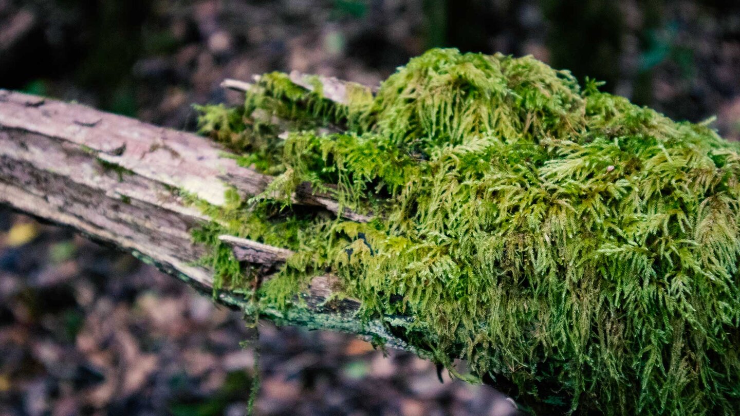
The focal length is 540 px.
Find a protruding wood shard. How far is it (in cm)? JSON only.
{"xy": [255, 251], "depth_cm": 24.4}
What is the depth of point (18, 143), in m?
0.296
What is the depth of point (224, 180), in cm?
26.5
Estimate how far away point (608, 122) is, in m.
0.247
